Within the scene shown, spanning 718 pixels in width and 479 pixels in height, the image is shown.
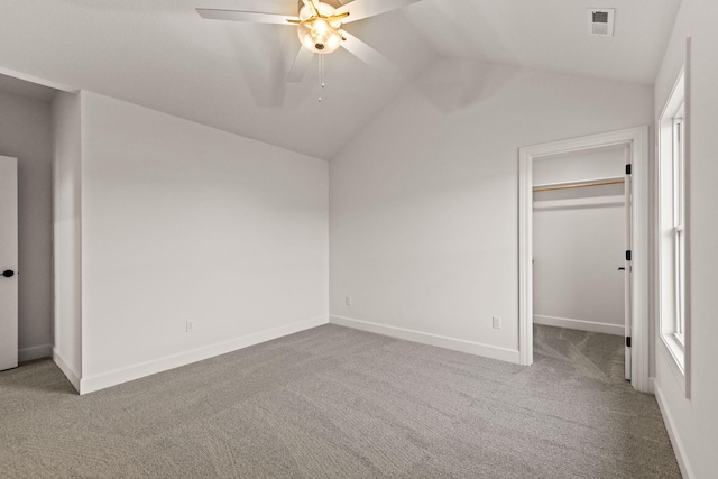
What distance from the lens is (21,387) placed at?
9.62 feet

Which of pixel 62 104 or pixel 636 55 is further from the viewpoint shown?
pixel 62 104

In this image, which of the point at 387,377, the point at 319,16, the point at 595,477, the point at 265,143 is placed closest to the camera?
the point at 595,477

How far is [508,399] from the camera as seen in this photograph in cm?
270

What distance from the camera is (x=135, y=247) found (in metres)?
3.16

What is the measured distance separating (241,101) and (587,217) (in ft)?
15.3

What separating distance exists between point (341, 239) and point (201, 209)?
6.56 feet

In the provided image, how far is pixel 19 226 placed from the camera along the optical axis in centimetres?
363

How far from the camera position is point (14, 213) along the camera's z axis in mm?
3414

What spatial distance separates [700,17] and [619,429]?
7.69 feet

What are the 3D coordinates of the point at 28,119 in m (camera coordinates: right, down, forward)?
(-3.51, -1.27, 3.69)

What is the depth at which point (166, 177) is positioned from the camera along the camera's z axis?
3.40 m

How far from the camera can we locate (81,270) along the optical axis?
9.39 feet

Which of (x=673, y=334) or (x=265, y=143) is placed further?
(x=265, y=143)

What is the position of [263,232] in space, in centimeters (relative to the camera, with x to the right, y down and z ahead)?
(-118, -8, 429)

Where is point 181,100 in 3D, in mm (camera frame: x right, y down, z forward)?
(-1679, -1314, 3277)

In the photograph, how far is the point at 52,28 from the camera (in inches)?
92.6

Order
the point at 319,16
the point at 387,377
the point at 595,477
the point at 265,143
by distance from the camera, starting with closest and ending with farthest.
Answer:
the point at 595,477 → the point at 319,16 → the point at 387,377 → the point at 265,143

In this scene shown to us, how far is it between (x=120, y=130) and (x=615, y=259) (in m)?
5.84

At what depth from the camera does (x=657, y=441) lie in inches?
83.3

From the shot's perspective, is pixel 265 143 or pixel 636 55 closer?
pixel 636 55

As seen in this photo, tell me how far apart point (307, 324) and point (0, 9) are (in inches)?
159

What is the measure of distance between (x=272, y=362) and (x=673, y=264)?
3474 mm
